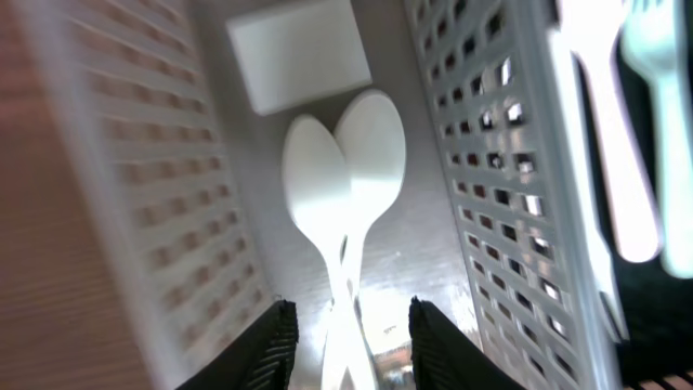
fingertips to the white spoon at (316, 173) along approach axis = 89 mm.
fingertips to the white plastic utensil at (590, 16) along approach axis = 120 mm.
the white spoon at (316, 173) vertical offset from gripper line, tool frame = Up 6 mm.
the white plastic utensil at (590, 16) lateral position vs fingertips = Right 118 mm.
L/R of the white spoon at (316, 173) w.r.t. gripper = Left.
